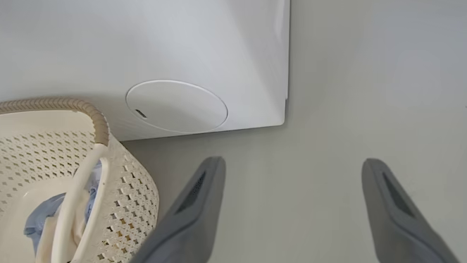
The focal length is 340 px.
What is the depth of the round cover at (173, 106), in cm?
34.6
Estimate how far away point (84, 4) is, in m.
0.246
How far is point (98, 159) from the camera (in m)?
0.281
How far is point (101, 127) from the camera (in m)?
0.301
